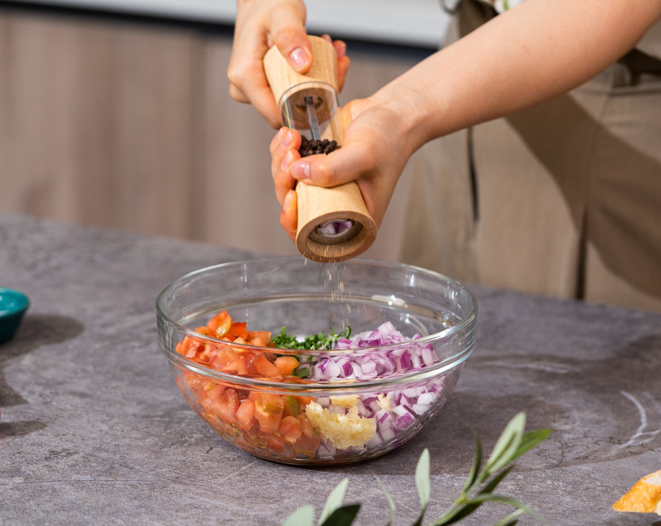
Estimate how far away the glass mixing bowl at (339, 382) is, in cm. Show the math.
Opposite edges: (158, 342), (475, 342)
Real size: about 19.6 cm
Size in pixels = 475 - 158 = 317 px
Focal length: about 1580 px
Distance = focal length * real size / size in pixels = 1580 * 19.6 / 317 = 97.7 cm
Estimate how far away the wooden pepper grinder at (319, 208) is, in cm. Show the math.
Opposite edges: (275, 45), (326, 263)
Real size: about 15.2 cm
Size in pixels = sqrt((326 - 275)^2 + (263 - 45)^2) = 224 px
Distance = focal length * real size / size in pixels = 1580 * 15.2 / 224 = 107.2 cm
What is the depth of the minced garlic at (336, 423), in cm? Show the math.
Opposite edges: (305, 412), (376, 427)
Real size: about 4.4 cm
Size in pixels = sqrt((376 - 305)^2 + (427 - 412)^2) = 73 px
Distance = focal length * real size / size in pixels = 1580 * 4.4 / 73 = 95.2 cm
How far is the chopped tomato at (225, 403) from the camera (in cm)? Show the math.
Opposite edges: (228, 388), (228, 423)
Real size: about 2.1 cm
Size in pixels = 423 - 388 = 35 px
Distance = focal length * real size / size in pixels = 1580 * 2.1 / 35 = 94.8 cm
